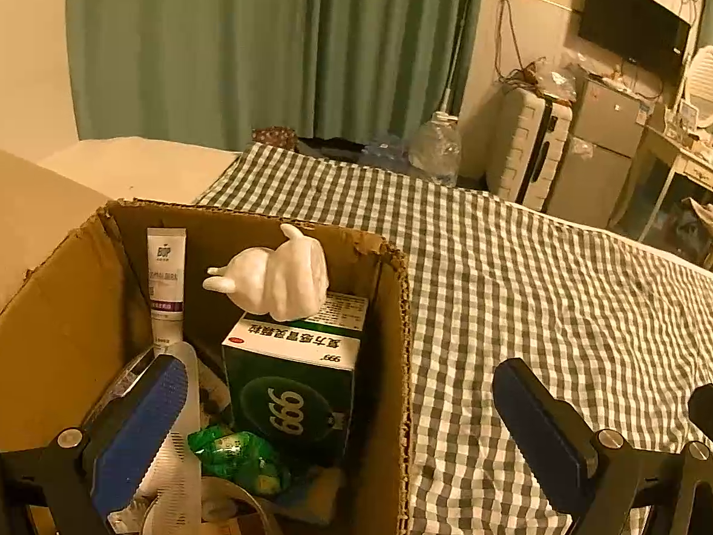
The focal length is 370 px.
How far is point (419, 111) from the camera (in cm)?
196.0
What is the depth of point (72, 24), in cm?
46.7
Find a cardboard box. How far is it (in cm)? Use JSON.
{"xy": [384, 323], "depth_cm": 21.1}
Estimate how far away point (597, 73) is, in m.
1.416
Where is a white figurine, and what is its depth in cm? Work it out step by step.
Pixel: (275, 283)
Edges: (240, 252), (325, 300)
Apparent size = sqrt((325 - 240)^2 + (300 - 252)^2) = 98 px
True size ≈ 5.6 cm
Depth = focal length * true size / apparent size = 370 * 5.6 / 98 = 21.1 cm
